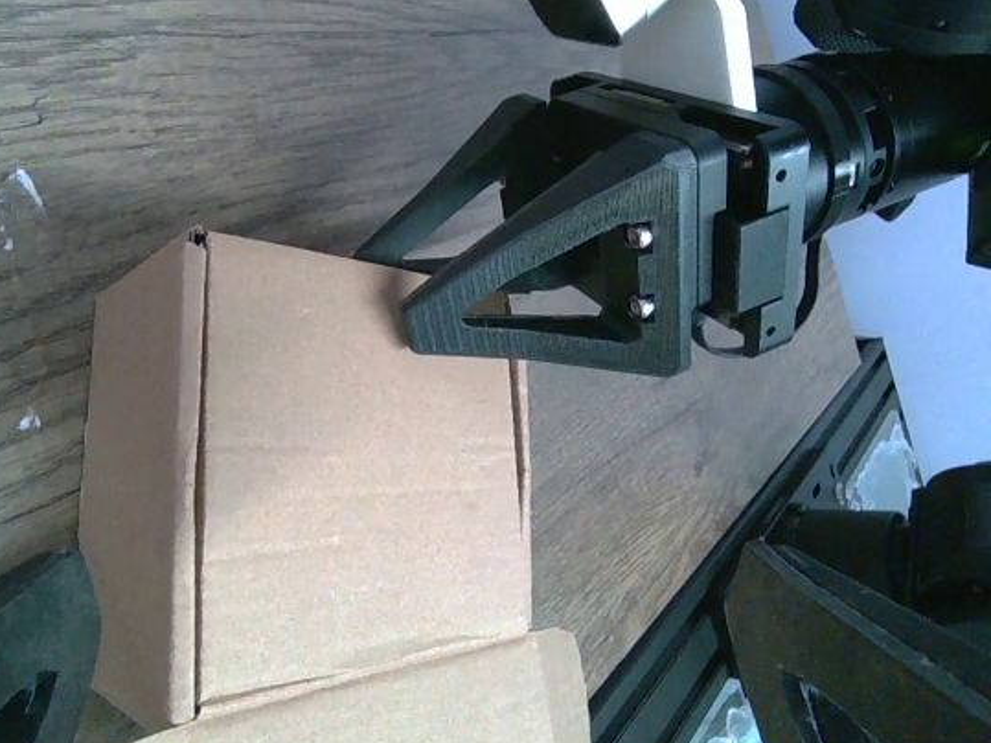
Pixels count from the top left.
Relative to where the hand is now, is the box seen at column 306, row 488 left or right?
left

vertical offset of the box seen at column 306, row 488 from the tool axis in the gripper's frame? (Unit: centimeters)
down: 3.3 centimeters

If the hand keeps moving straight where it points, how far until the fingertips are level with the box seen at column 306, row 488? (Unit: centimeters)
6.5 centimeters

